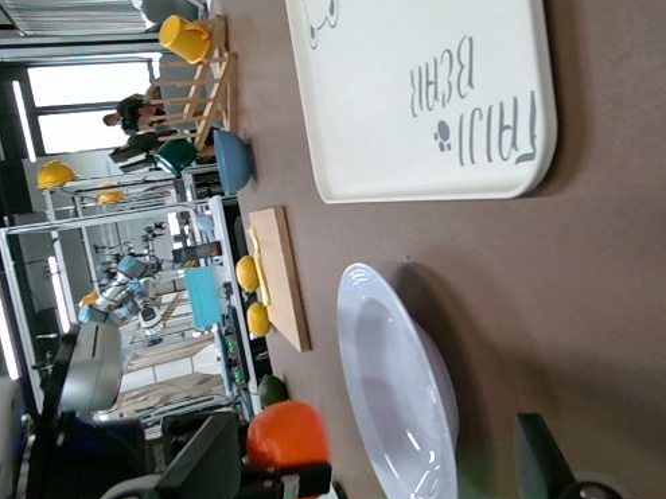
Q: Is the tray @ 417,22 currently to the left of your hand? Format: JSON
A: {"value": false}
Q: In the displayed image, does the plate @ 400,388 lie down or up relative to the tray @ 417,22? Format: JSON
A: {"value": "down"}
